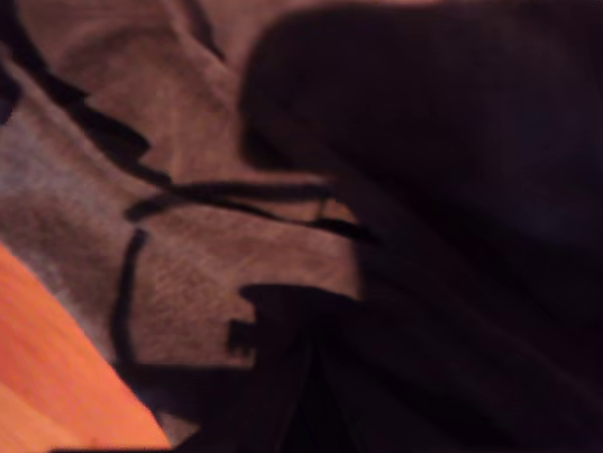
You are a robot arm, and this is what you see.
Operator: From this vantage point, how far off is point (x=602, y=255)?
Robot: 10.4 centimetres
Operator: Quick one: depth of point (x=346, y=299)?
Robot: 11.8 centimetres
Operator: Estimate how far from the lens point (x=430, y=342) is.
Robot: 11.2 centimetres
